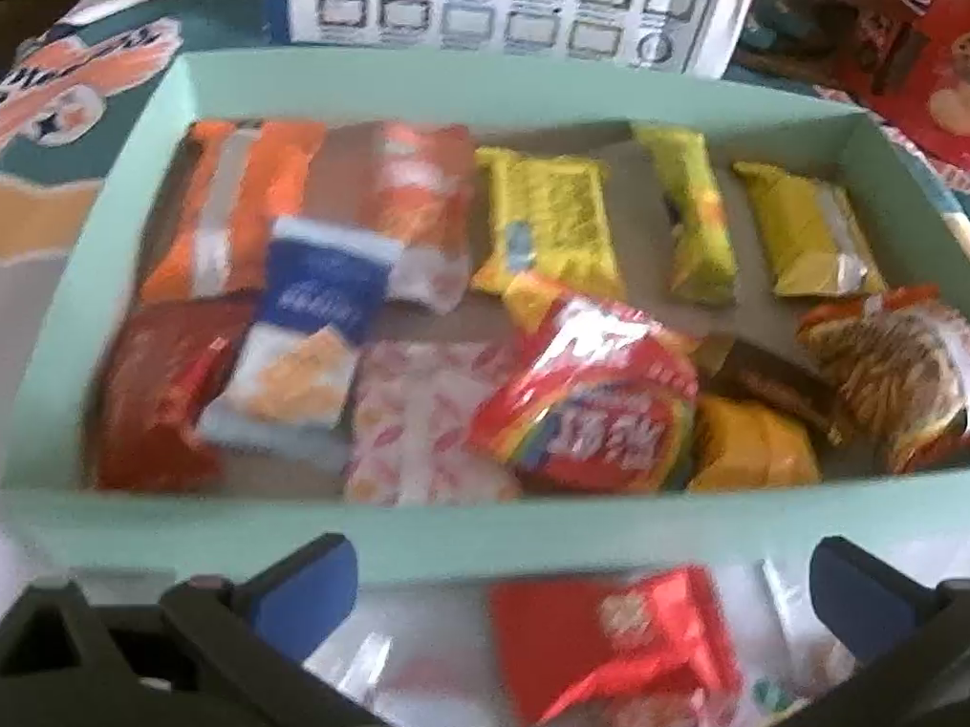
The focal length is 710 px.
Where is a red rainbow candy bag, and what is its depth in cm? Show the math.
Position in the image: (592, 414)
Opposite edges: (518, 360), (682, 457)
Apparent size = sqrt((682 - 518)^2 + (457 - 360)^2) = 191 px
Actual size ≈ 6.5 cm
Depth = focal length * actual size / apparent size = 710 * 6.5 / 191 = 24.2 cm
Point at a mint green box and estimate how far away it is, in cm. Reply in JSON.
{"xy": [533, 529], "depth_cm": 19.2}
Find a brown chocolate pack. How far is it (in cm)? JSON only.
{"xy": [774, 380], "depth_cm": 27.7}
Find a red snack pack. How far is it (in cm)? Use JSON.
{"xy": [619, 645], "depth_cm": 20.0}
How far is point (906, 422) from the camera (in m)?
0.252
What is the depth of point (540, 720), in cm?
19.0
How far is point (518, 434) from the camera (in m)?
0.233
